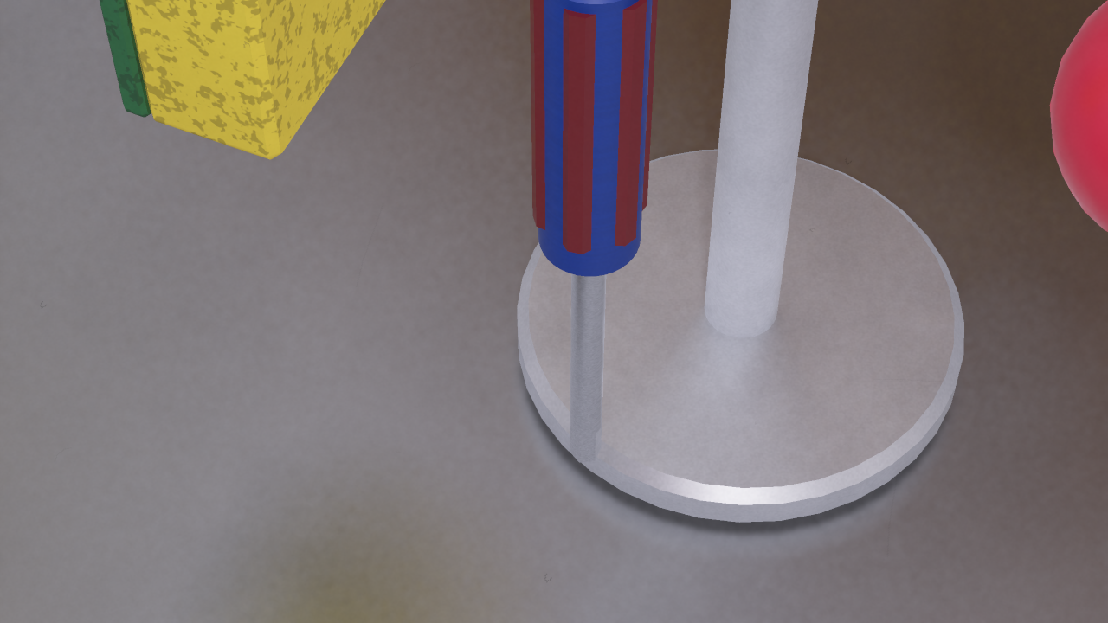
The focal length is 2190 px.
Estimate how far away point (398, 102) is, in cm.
63.3
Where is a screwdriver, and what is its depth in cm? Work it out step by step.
Pixel: (590, 167)
Edges: (538, 231), (640, 231)
Span in pixels = 640 − 538 = 102 px
Real span ≈ 1.7 cm
Depth = focal length × real span ÷ span in pixels = 2190 × 1.7 ÷ 102 = 36.5 cm
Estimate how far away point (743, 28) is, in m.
0.48
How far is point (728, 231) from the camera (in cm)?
53.3
